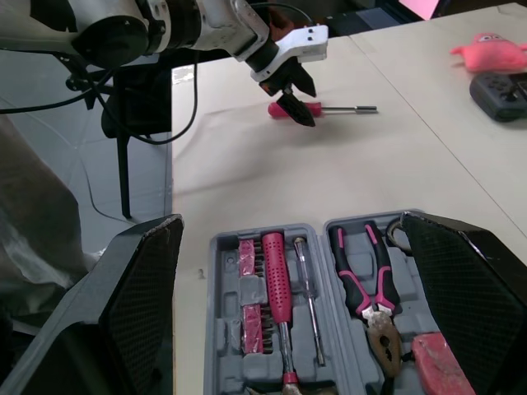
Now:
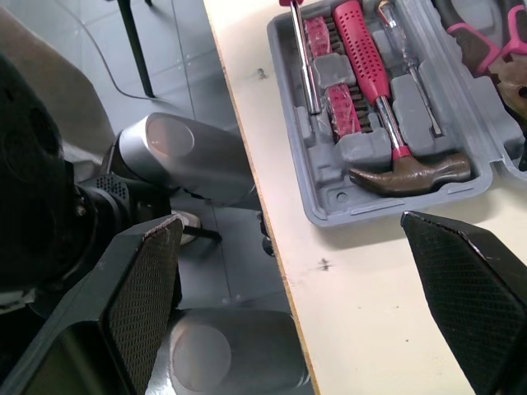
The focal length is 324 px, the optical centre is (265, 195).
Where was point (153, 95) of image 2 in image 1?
[130, 216]
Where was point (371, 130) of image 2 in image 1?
[271, 351]
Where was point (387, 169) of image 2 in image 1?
[278, 389]
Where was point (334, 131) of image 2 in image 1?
[241, 347]
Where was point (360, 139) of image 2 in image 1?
[259, 359]
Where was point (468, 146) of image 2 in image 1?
[340, 381]
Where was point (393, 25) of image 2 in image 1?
[302, 260]
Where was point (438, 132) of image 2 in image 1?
[321, 361]
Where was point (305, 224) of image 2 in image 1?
out of view
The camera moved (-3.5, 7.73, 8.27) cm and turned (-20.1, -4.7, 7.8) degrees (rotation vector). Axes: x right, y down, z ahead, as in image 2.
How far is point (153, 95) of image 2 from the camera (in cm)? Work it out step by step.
Same point in image 1: (130, 216)
Lens distortion: small
With the camera's turn undone = (130, 216) rotated by (20.1, 4.7, -7.8) degrees = (153, 118)
Disparity in y = 118 - 95 = 23 px
Pixels from centre = 118 - 195 = -77 px
Depth = (focal length * move down - pixels from centre * move ahead) / disparity = (324 * 7.73 - (-77) * 8.27) / 23 = (2504.52 - (-636.79)) / 23 = 3141.31 / 23 = 136.6 cm
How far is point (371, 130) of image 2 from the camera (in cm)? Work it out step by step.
Same point in image 1: (271, 351)
Lens distortion: small
With the camera's turn undone = (271, 351) rotated by (20.1, 4.7, -7.8) degrees = (308, 224)
Disparity in y = 224 - 130 = 94 px
Pixels from centre = 224 - 195 = 29 px
Depth = (focal length * move down - pixels from centre * move ahead) / disparity = (324 * 7.73 - 29 * 8.27) / 94 = (2504.52 - 239.83) / 94 = 2264.69 / 94 = 24.1 cm
